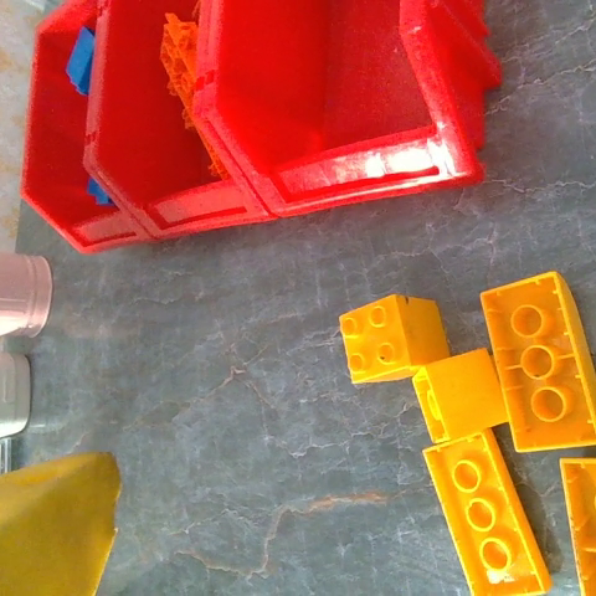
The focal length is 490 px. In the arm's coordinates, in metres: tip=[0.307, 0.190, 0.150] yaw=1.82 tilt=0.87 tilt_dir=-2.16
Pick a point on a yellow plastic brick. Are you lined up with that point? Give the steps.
Yellow plastic brick: pixel (499, 553)
Where the gripper would land if it went straight down: (551, 423)
Error right in the picture ≈ -0.028 m
Error up in the picture ≈ -0.054 m
Picture right, in the arm's axes = (cos(yaw), sin(yaw)) = (cos(1.82), sin(1.82)) = (-0.247, 0.969)
Picture up, in the arm's axes = (-sin(yaw), cos(yaw)) = (-0.969, -0.247)
Move = error right × picture right + error up × picture up = -0.028 × (-0.247, 0.969) + (-0.054) × (-0.969, -0.247) = (0.059, -0.014) m
Target = tip + move = (0.307, 0.190) + (0.059, -0.014) = (0.366, 0.176) m
Length of the move = √(0.059² + (-0.014)²) = 0.061 m
Lined up (within 0.02 m)? 0.061 ≥ 0.02, so no
